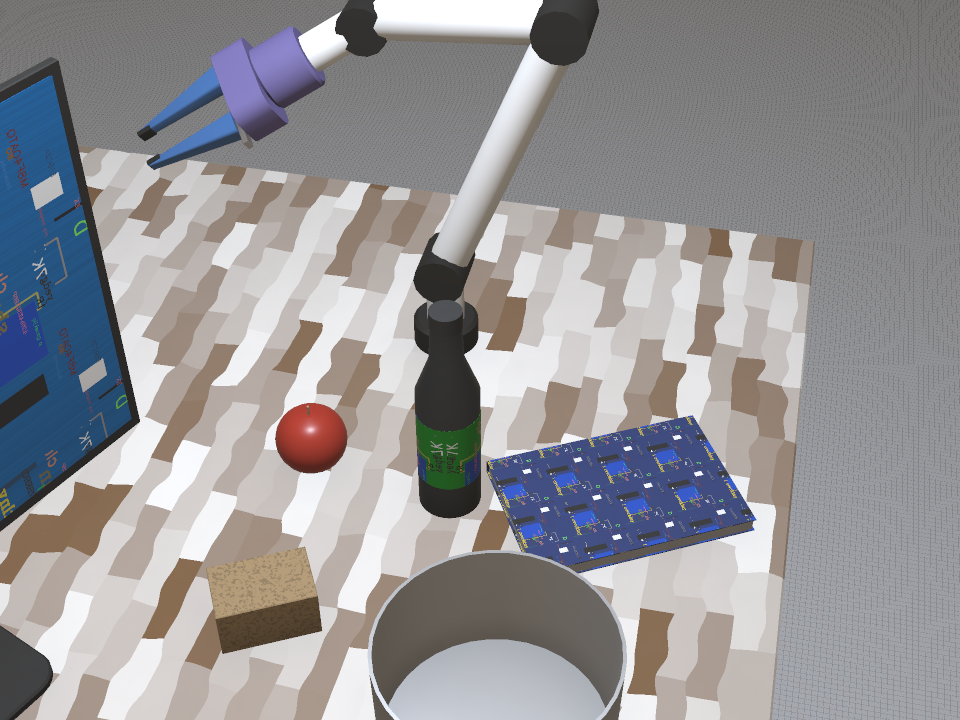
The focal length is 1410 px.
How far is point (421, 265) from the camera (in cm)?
144.6
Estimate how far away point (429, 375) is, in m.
1.247
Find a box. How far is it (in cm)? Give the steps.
Location: (264, 599)
Edges: (214, 611), (315, 588)
Span in pixels = √((315 − 214)² + (611 − 588)²) = 104 px
True span ≈ 8.8 cm
Distance = focal length × true span / span in pixels = 1410 × 8.8 / 104 = 119.3 cm
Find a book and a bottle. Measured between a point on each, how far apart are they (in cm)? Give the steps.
Book: at (619, 496), depth ≈ 134.5 cm
Bottle: at (448, 419), depth ≈ 125.9 cm
Gap across the image ≈ 17.8 cm
Depth gap = 134.5 − 125.9 = 8.6 cm
Total distance = √(gap across the image² + depth gap²) = √(17.8² + 8.6²) = 19.8 cm
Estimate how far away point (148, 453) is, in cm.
141.2
